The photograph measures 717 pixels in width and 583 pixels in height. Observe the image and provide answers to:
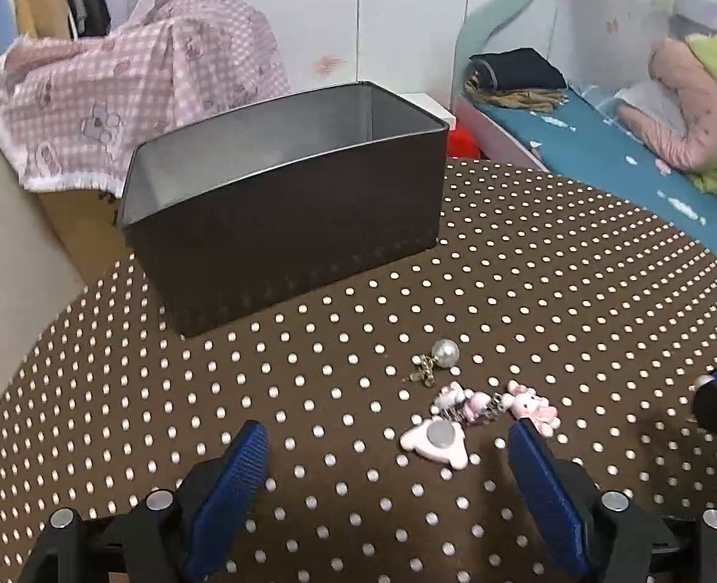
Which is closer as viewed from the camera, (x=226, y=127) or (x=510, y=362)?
(x=510, y=362)

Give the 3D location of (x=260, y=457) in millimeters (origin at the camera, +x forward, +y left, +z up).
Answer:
(107, 31, -50)

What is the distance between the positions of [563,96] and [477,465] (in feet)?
4.89

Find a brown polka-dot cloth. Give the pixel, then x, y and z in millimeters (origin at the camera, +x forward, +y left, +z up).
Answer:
(575, 283), at (179, -115, 6)

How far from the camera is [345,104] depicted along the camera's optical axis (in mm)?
218

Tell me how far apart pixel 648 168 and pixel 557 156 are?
37.1 cm

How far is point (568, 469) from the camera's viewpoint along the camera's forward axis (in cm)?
7.7

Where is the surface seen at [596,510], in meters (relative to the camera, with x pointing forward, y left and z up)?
(0.061, -0.052, -0.047)

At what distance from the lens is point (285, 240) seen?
0.16 m

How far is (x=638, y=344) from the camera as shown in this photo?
0.491 feet

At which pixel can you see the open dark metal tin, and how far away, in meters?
(293, 191), 0.143 meters

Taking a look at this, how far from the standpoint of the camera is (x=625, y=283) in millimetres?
179

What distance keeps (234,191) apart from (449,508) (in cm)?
13.5

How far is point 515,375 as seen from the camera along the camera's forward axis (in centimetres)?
14.5

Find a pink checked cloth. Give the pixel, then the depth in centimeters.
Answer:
(145, 80), 49.1 centimeters

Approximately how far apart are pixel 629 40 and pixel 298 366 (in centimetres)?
201.0

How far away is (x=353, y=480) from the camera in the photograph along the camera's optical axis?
0.396 feet

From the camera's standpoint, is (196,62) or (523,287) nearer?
(523,287)

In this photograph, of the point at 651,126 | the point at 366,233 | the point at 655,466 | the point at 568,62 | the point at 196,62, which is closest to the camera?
the point at 655,466

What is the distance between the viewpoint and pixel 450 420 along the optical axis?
0.13 m
